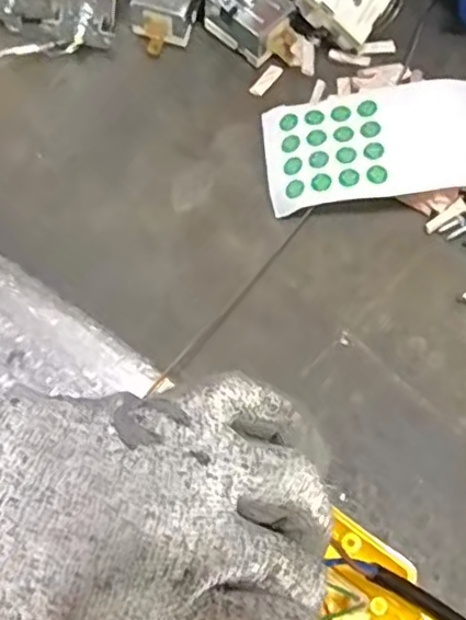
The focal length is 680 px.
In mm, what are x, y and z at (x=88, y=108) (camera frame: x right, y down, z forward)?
(-73, -102, 352)

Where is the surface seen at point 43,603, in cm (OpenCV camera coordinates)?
(-4.4, 6.8, 15.9)

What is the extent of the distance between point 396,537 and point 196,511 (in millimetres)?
134

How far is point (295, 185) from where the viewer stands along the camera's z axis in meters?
0.33

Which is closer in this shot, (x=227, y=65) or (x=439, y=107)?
(x=439, y=107)

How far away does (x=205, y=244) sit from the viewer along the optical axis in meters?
0.33

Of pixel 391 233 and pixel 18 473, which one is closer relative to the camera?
pixel 18 473

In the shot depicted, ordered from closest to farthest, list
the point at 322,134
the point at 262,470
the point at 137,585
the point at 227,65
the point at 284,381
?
1. the point at 137,585
2. the point at 262,470
3. the point at 284,381
4. the point at 322,134
5. the point at 227,65

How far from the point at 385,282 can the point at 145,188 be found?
0.407 feet

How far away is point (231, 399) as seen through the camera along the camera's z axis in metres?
0.19

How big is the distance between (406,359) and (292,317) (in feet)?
0.18

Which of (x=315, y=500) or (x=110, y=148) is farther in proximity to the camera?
(x=110, y=148)

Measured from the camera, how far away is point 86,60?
360 mm

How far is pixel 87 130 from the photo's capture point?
347mm

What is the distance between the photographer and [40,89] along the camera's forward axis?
35.5 cm

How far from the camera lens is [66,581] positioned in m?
0.16

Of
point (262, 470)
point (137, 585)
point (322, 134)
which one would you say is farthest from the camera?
point (322, 134)

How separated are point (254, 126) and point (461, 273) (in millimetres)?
126

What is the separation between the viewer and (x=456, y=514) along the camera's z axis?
0.919ft

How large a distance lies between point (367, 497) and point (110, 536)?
149 millimetres

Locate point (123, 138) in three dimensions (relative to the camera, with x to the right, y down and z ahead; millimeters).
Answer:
(-54, -86, 346)

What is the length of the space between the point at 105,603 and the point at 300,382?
16.0 cm

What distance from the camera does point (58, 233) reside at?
12.89 inches
